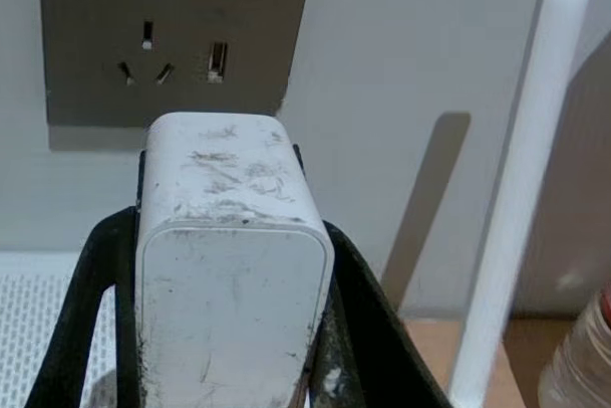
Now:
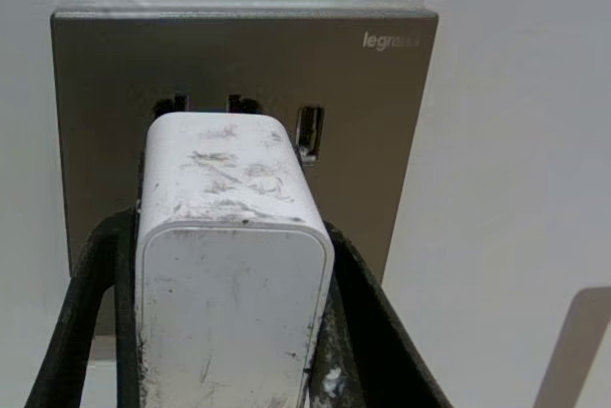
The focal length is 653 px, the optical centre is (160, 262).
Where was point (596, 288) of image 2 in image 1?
[453, 114]
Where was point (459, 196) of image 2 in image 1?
[348, 30]
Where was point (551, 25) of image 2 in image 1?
out of view
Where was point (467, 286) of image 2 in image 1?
[353, 107]
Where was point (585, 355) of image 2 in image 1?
[444, 170]
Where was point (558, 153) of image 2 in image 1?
out of view
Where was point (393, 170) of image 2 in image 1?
[296, 2]
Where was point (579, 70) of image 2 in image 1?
out of view
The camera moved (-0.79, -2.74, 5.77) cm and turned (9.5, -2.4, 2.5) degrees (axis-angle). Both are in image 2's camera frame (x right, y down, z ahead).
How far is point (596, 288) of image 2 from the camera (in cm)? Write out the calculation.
Same point in image 1: (453, 114)
Lens distortion: small
With the camera's turn undone = (453, 114) rotated by (-9.5, 2.4, -2.5) degrees = (474, 210)
Disparity in x = 474 − 596 = -122 px
Pixels from centre = 474 − 160 = 314 px
Depth = (focal length × move right − pixels from centre × move ahead) / disparity = (653 × (-0.79) − 314 × 5.77) / (-122) = (-515.87 − 1811.78) / (-122) = -2327.65 / (-122) = 19.1 cm
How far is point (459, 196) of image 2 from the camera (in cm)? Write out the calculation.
Same point in image 1: (348, 30)
Lens distortion: small
With the camera's turn undone = (348, 30) rotated by (-9.5, 2.4, -2.5) degrees = (361, 136)
Disparity in x = 361 − 459 = -98 px
Pixels from centre = 361 − 160 = 201 px
Depth = (focal length × move right − pixels from centre × move ahead) / disparity = (653 × (-0.79) − 201 × 5.77) / (-98) = (-515.87 − 1159.77) / (-98) = -1675.64 / (-98) = 17.1 cm
